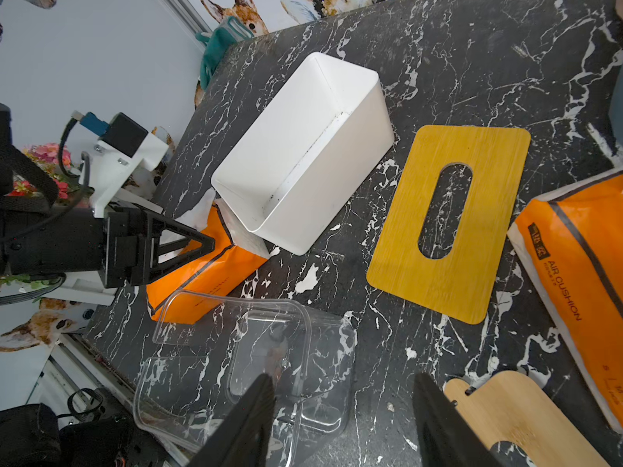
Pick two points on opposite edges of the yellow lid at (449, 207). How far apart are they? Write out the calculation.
True span ≈ 20.9 cm
Opposite edges: (423, 305), (472, 127)
Span in pixels = √((472 − 423)² + (305 − 127)²) = 185 px
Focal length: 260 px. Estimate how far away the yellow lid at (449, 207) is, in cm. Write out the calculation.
Depth = focal length × true span ÷ span in pixels = 260 × 20.9 ÷ 185 = 29.4 cm
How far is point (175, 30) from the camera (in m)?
0.64
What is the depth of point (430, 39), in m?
0.40
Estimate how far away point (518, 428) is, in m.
0.21
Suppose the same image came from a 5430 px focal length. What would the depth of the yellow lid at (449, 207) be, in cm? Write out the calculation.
Depth = focal length × true span ÷ span in pixels = 5430 × 20.9 ÷ 185 = 613.4 cm
